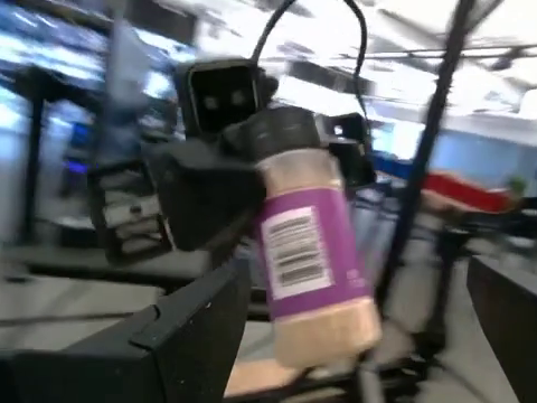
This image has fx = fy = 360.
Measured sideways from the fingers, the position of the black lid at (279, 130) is 3.0 centimetres left.
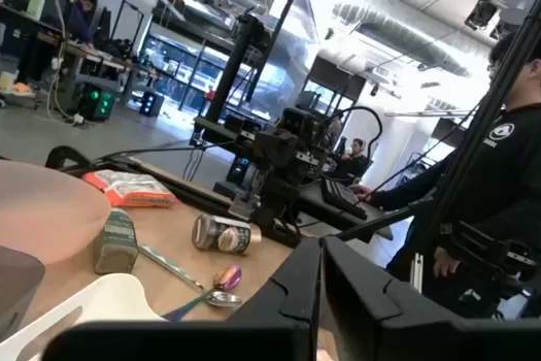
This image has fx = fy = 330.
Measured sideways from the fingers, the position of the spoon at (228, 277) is 9.7 centimetres left.
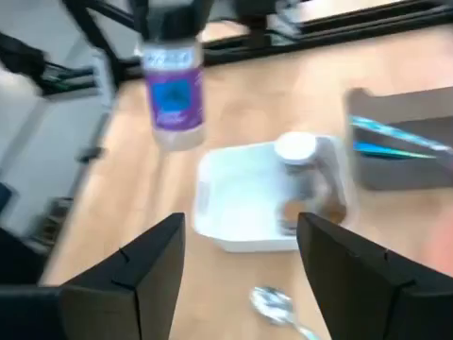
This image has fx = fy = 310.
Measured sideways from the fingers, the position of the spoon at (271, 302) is 6.4 centimetres right.
